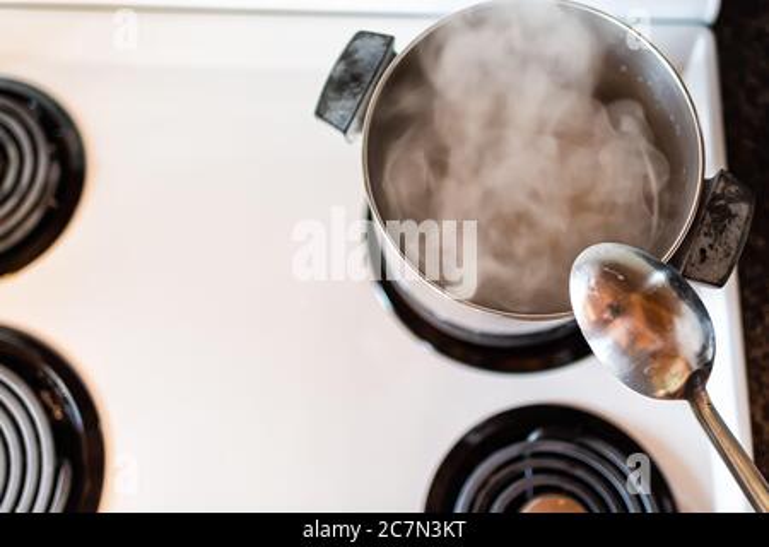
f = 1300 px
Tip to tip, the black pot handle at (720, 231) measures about 6.9 centimeters.
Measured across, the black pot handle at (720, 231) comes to 3.4 centimeters.
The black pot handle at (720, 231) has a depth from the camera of 81.3 centimeters.
